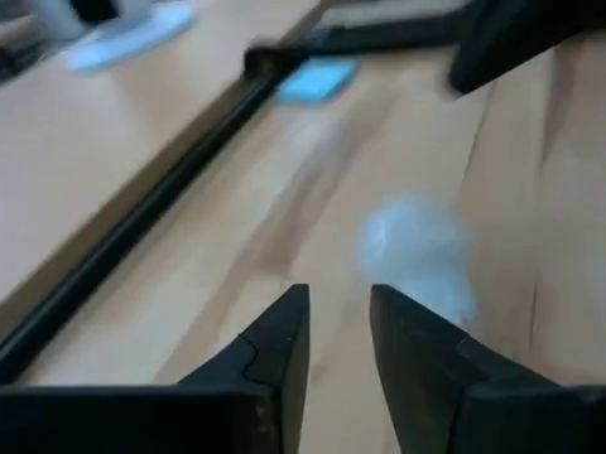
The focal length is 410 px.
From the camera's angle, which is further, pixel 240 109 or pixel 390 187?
pixel 240 109

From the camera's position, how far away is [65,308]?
29.9cm

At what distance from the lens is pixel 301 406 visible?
0.085 metres

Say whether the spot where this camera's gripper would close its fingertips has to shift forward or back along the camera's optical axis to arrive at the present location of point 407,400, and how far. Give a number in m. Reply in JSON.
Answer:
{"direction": "back", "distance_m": 0.032}

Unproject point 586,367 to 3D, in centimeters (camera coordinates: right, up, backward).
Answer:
(12.6, -6.2, -17.9)

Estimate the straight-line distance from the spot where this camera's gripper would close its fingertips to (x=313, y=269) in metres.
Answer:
0.157

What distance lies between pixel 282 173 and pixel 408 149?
10.8 cm

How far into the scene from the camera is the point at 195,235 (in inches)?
12.96

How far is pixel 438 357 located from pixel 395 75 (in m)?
0.416

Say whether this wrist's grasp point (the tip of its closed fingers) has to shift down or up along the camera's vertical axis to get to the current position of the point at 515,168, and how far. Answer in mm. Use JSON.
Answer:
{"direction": "up", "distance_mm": 61}

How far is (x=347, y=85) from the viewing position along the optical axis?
1.466 feet

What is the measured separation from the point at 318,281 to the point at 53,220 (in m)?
0.301

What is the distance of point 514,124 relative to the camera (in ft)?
1.040

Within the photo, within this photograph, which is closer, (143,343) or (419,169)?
(143,343)

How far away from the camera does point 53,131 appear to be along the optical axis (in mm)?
598

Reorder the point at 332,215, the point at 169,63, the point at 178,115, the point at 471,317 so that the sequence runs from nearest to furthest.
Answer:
the point at 471,317, the point at 332,215, the point at 178,115, the point at 169,63

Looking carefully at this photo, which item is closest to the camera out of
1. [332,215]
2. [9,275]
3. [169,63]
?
[332,215]

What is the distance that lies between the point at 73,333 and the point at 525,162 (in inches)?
13.38

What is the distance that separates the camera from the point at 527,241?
0.235 metres

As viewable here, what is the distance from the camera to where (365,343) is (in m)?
0.217

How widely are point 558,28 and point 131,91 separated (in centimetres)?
59.7

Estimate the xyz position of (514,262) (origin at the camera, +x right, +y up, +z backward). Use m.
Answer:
(0.118, -0.020, -0.227)

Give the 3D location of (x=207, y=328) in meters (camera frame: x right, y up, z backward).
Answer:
(-0.060, -0.064, -0.256)

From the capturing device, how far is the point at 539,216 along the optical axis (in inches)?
9.67

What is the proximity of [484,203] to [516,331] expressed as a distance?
0.095 meters

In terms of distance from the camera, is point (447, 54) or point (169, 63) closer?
point (447, 54)

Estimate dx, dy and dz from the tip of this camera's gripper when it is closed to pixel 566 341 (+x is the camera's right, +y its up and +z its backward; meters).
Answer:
(0.113, -0.033, -0.080)
